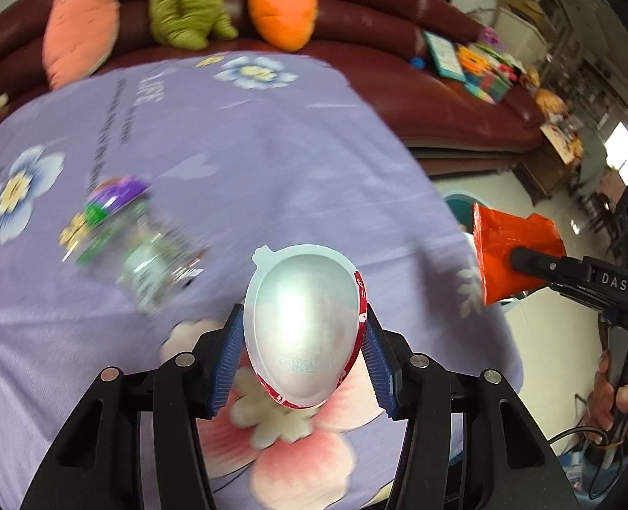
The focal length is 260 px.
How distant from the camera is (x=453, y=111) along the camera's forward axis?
0.69 m

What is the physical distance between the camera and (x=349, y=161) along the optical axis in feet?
0.92

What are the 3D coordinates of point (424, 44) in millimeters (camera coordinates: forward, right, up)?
(926, 587, 1062)

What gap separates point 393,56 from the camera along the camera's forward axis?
882mm

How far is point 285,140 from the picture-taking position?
27.4 centimetres

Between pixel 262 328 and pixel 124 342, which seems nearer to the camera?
pixel 262 328

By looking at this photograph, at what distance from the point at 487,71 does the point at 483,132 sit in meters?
0.57

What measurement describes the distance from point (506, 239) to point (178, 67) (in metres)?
0.51

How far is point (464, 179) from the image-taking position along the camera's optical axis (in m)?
1.25

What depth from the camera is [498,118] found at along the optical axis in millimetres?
899

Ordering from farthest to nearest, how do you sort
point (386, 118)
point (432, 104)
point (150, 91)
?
1. point (432, 104)
2. point (386, 118)
3. point (150, 91)

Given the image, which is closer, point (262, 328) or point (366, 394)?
point (262, 328)

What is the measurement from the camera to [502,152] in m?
1.05

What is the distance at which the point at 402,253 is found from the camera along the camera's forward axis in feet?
0.79

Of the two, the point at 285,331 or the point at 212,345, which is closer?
the point at 212,345

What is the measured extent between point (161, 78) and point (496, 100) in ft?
5.54

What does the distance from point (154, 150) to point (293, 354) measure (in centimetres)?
25.2

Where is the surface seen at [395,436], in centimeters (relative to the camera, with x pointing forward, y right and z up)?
(15.6, 6.3, -13.6)

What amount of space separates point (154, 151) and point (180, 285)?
0.16 m

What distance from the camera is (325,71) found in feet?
1.34

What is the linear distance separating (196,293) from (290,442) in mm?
125

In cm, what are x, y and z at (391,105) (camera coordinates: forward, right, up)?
(58.3, 20.6, 38.4)

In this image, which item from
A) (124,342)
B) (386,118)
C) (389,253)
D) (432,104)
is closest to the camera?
(124,342)
